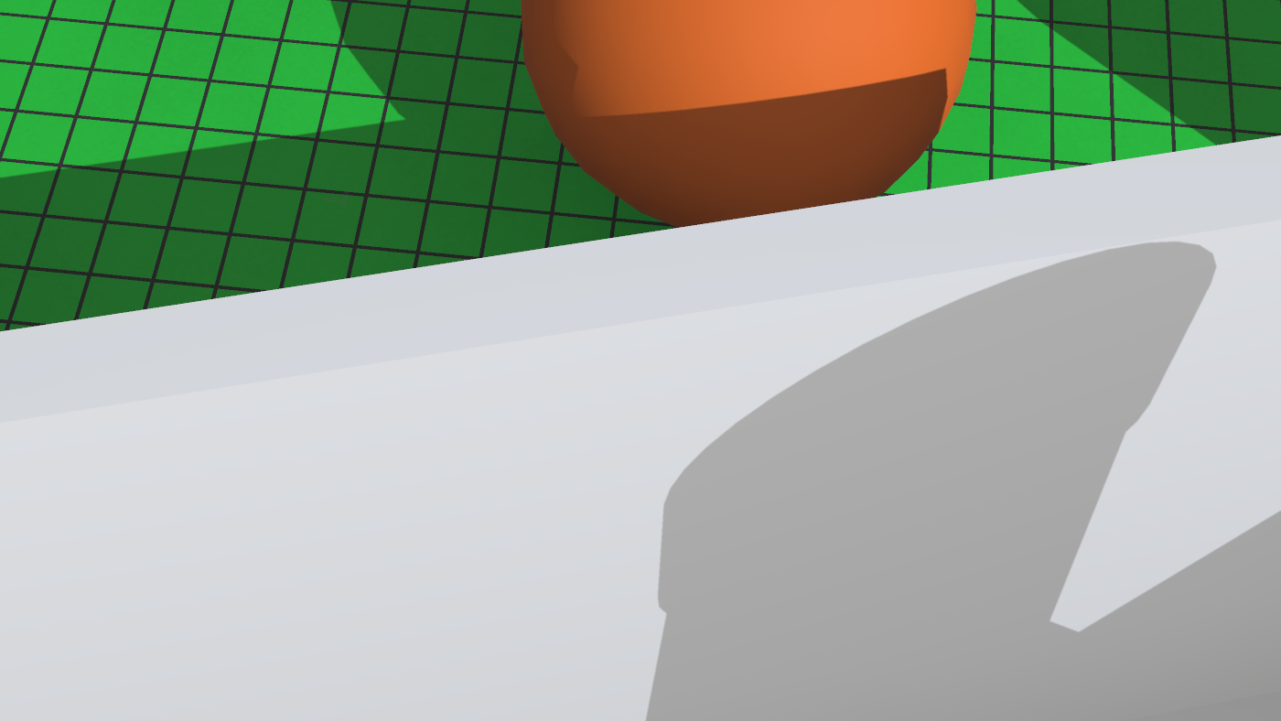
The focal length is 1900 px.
(1) Checking: how far is the surface at <248, 127> from my camera right now, in centimetres? Round it. Leave out the unit.
Solution: 30
(2) For this image, determine the depth of the surface at <485, 136>. I need it in centimetres. Round it. Leave out the unit.
Solution: 30
(3) What's the depth of the surface at <496, 684> in this frame, in centimetres? Round it. Leave out the unit.
Solution: 19
(4) the camera and the surface at <783, 200> less than 17 cm apart?
Solution: Nope
(5) Give me the range from the camera to the surface at <190, 13>. I need it in centimetres. Round it. Leave out the unit.
Solution: 31
(6) How far does the surface at <250, 282> lie from the point of view of this shot, in centimetres? Round it. Leave out the unit.
Solution: 28
